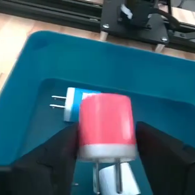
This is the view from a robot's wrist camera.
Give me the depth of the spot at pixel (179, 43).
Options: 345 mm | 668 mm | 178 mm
345 mm

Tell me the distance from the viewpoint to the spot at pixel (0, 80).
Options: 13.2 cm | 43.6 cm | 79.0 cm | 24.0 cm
24.0 cm

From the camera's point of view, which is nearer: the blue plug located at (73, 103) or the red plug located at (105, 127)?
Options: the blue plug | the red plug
the red plug

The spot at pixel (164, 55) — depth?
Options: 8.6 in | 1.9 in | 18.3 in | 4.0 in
8.6 in

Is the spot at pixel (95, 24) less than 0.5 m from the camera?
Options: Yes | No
Yes

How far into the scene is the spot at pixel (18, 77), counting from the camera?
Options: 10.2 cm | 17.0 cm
17.0 cm

